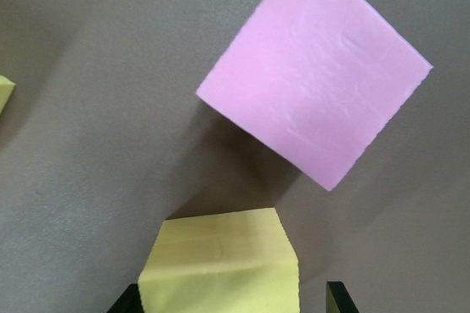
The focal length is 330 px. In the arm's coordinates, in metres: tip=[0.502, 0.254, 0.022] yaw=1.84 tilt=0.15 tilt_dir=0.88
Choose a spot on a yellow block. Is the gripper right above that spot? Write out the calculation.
Yellow block: at (218, 306)
Going straight down, the gripper lands at: (237, 290)
Offset right in the picture ≈ -0.008 m
Offset up in the picture ≈ 0.018 m, after correcting for the viewing angle (in raw pixels, the point is below the landing spot)
Picture right, in the arm's axes = (cos(yaw), sin(yaw)) = (cos(1.84), sin(1.84)) = (-0.266, 0.964)
Picture up, in the arm's axes = (-sin(yaw), cos(yaw)) = (-0.964, -0.266)
Move = offset right × picture right + offset up × picture up = -0.008 × (-0.266, 0.964) + 0.018 × (-0.964, -0.266) = (-0.015, -0.013) m
New position = tip + move = (0.502, 0.254) + (-0.015, -0.013) = (0.487, 0.241) m
Length of the move = √((-0.015)² + (-0.013)²) = 0.01985 m
Lined up (within 0.02 m)? 0.01985 < 0.02, so yes
